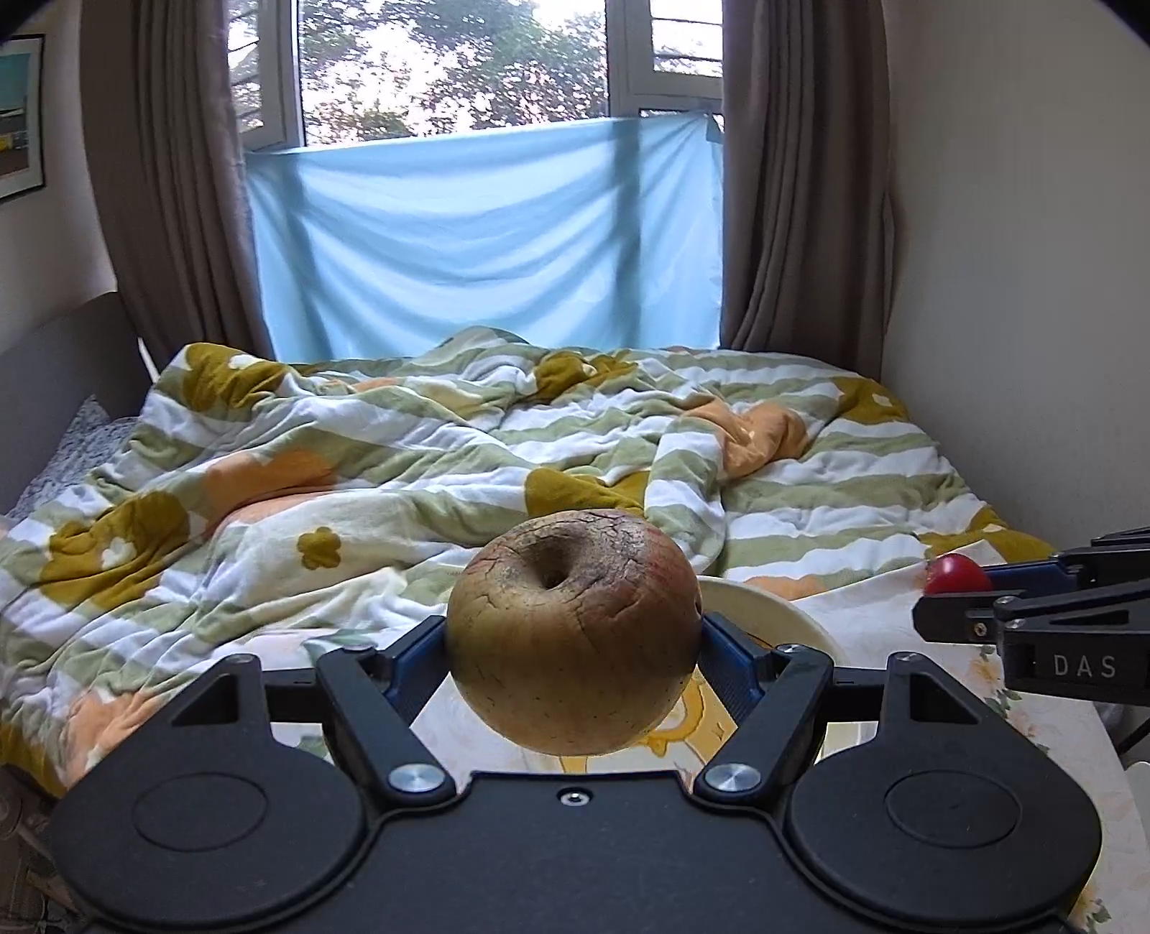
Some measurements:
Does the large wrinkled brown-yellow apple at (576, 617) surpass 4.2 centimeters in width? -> Yes
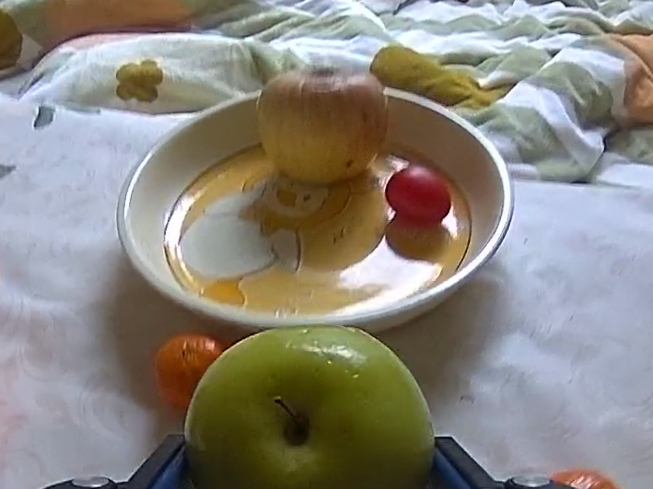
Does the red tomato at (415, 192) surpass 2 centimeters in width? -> Yes
